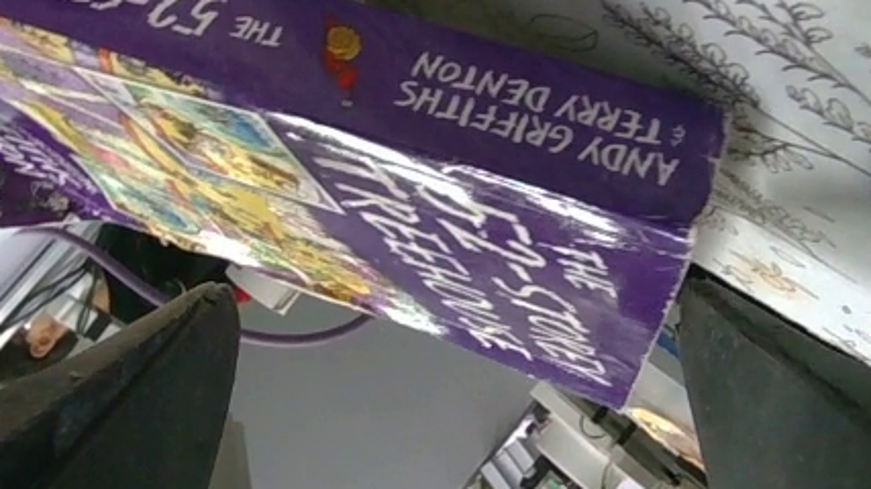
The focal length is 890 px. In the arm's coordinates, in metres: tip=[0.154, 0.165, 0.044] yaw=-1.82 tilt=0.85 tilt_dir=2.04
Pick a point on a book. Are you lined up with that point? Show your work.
Book: pixel (443, 176)
Spot straight below the gripper: (608, 108)
Error right in the picture ~ -0.009 m
Error up in the picture ~ 0.033 m (measured in the arm's xy plane; from this camera angle, the point appears below the landing spot)
Picture right, in the arm's axes = (cos(yaw), sin(yaw)) = (cos(-1.82), sin(-1.82)) = (-0.247, -0.969)
Picture up, in the arm's axes = (-sin(yaw), cos(yaw)) = (0.969, -0.247)
Move = error right * picture right + error up * picture up = -0.009 * (-0.247, -0.969) + 0.033 * (0.969, -0.247) = (0.034, 0.001) m
Target = tip + move = (0.154, 0.165) + (0.034, 0.001) = (0.188, 0.166) m
Length of the move = sqrt(0.034**2 + 0.001**2) = 0.034 m
Lined up (within 0.02 m)? 0.034 >= 0.02, so no
